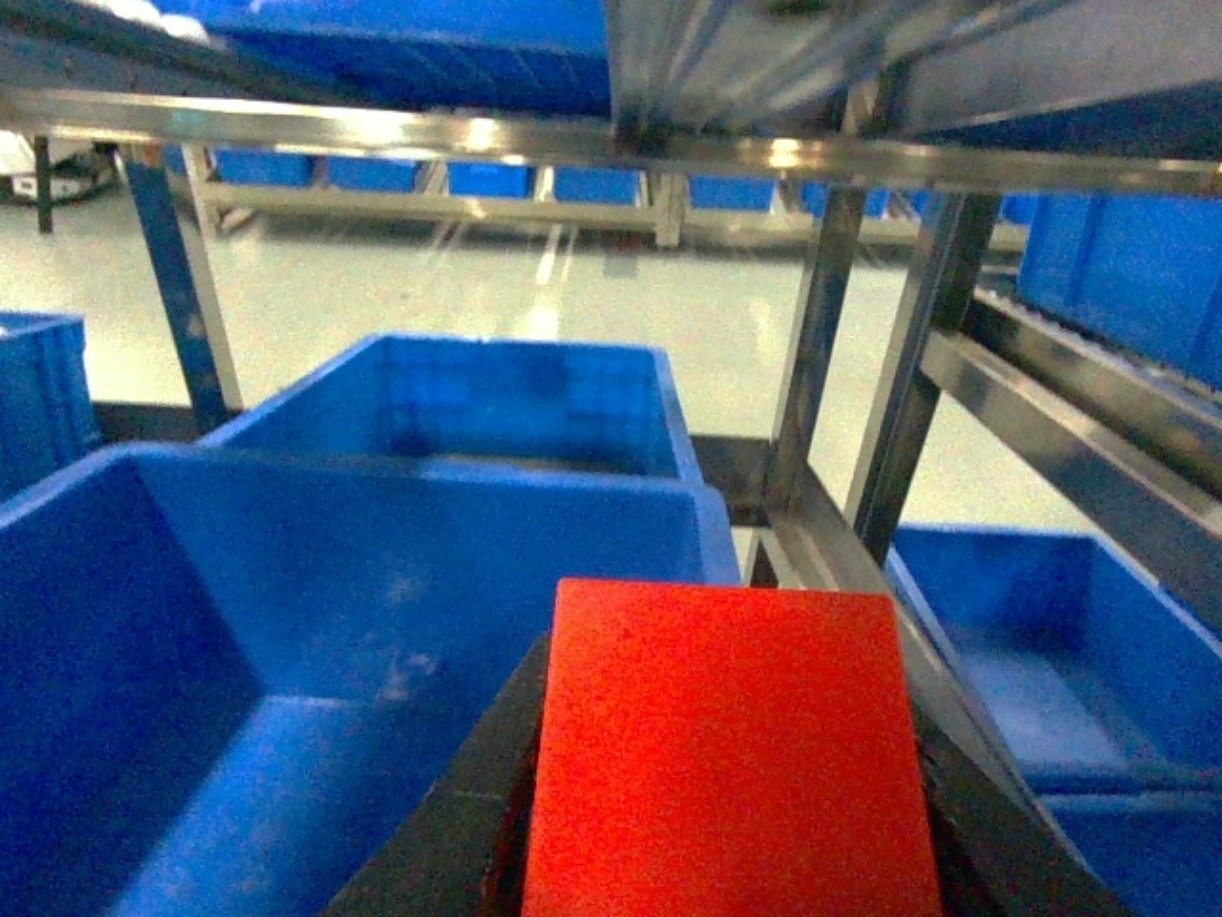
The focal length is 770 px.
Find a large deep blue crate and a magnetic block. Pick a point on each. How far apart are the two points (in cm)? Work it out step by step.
Large deep blue crate: at (230, 652), depth ≈ 49.2 cm
Magnetic block: at (726, 755), depth ≈ 6.8 cm
Difference across the image ≈ 27.9 cm
Depth difference = 49.2 − 6.8 = 42.4 cm
Total distance = √(difference across the image² + depth difference²) = √(27.9² + 42.4²) = 50.8 cm
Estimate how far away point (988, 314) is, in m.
0.74
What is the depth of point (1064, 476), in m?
0.54
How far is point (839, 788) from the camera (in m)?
0.07
